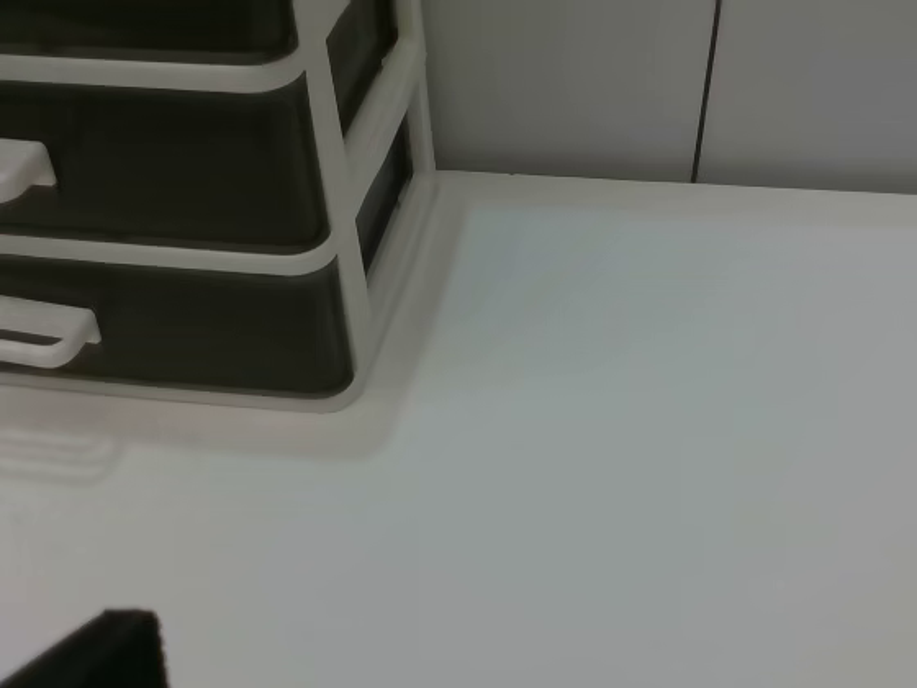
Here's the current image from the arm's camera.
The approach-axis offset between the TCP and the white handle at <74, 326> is 34.0 centimetres.
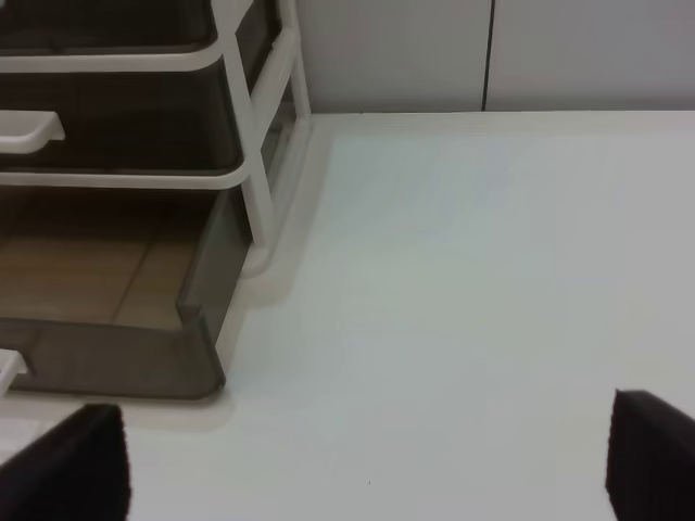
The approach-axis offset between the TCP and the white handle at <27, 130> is 31.1 centimetres.
